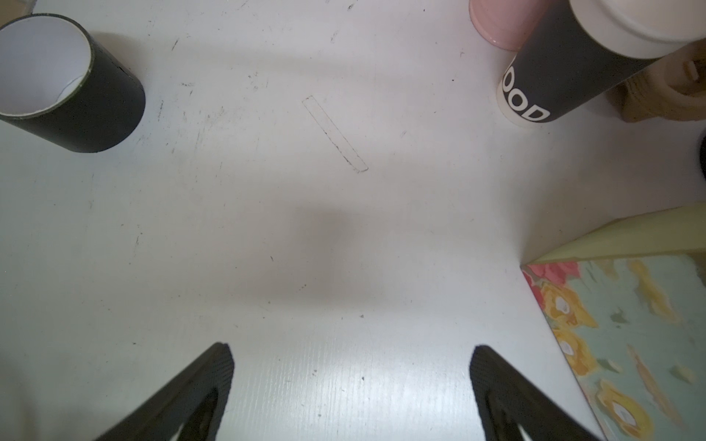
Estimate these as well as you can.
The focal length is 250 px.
The range from the camera to the spot at pixel 366,256 is 0.217 metres.
The camera sees the spot at pixel 90,373 at a depth of 0.191 metres.
In this image, the depth of the spot at pixel 532,239 is roughly 0.225 metres.
Along the camera's viewing axis, the spot at pixel 400,260 is 0.217 metres out.
Looking through the camera, the spot at pixel 521,14 is about 0.228 metres away.
